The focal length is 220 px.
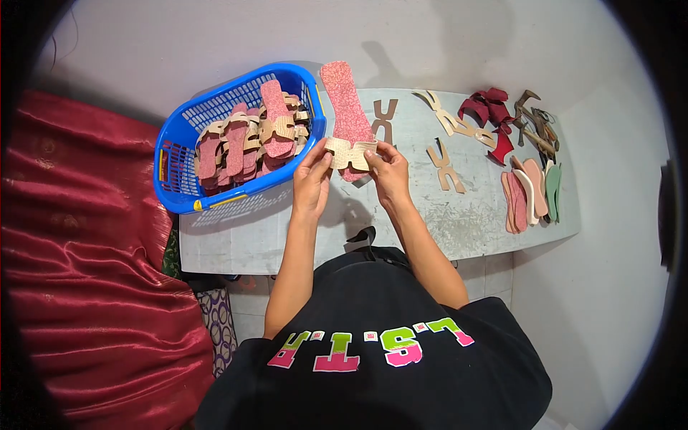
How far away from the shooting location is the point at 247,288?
147.7cm

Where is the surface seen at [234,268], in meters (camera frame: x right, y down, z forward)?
(-0.370, 0.187, 0.715)

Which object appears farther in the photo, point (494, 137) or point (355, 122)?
point (494, 137)

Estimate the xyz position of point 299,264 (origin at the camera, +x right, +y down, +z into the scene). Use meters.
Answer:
(-0.071, 0.089, 0.399)

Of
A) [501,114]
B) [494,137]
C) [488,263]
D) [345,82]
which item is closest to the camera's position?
[345,82]

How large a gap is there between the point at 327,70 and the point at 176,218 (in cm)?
83.8

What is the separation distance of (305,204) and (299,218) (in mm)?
28

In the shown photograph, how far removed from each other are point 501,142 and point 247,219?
1.056 meters

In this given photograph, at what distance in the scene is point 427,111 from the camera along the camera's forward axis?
0.750 metres

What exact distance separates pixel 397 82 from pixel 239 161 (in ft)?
2.132

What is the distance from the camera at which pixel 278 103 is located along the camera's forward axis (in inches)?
20.96

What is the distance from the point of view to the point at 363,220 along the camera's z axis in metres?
0.718

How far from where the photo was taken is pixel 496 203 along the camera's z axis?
27.43 inches

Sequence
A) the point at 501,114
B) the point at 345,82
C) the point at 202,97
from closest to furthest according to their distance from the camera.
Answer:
1. the point at 345,82
2. the point at 202,97
3. the point at 501,114

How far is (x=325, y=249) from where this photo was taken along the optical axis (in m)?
0.715

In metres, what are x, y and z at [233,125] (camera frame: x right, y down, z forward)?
(-0.326, -0.284, 0.598)

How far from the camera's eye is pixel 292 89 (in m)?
0.604

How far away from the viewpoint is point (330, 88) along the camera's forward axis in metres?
0.370

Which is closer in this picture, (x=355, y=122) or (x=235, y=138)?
(x=355, y=122)

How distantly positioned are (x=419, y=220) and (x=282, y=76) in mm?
597

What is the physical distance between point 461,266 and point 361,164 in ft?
4.386

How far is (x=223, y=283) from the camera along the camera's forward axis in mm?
1271
